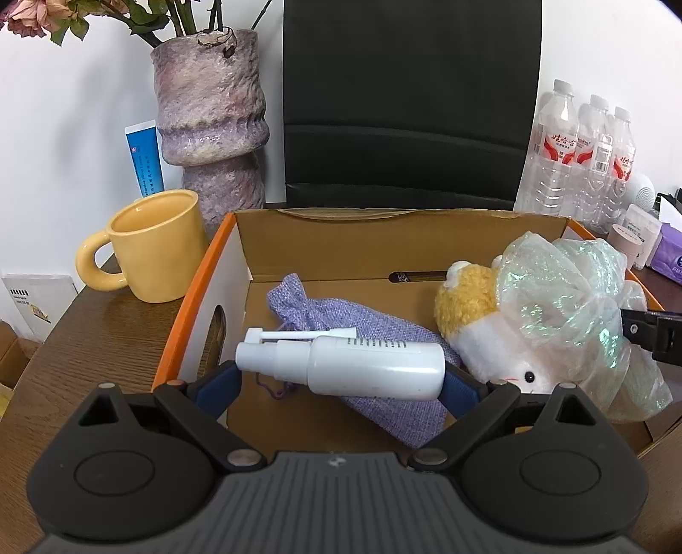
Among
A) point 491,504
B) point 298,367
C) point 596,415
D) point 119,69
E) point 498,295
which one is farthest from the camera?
point 119,69

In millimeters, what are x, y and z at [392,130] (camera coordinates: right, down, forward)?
(53, -151, 278)

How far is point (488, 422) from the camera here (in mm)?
71

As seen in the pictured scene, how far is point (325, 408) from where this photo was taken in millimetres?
187

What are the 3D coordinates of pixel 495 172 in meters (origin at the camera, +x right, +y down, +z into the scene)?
(0.165, -0.120, 0.290)

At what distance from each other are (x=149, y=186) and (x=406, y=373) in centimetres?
38.5

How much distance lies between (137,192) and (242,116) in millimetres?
286

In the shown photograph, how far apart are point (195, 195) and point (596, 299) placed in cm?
32.6

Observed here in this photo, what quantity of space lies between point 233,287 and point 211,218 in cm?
17.1

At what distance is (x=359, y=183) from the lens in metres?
0.32

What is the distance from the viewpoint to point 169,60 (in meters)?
0.23

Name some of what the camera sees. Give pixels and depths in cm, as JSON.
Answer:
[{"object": "purple vase", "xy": [213, 124], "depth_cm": 28.0}, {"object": "table", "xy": [85, 358], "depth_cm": 20.9}, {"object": "shiny plastic bag", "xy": [567, 315], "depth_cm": 14.2}, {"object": "white spray bottle", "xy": [354, 369], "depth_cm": 12.7}, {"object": "open cardboard box", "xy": [401, 245], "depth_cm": 27.0}, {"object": "black paper bag", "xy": [409, 98], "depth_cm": 25.8}]

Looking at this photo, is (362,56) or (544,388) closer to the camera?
(544,388)

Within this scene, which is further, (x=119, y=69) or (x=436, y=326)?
(x=119, y=69)

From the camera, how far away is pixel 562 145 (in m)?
0.33

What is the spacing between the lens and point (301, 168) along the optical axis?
30.9cm

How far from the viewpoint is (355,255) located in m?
0.27

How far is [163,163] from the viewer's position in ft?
1.17
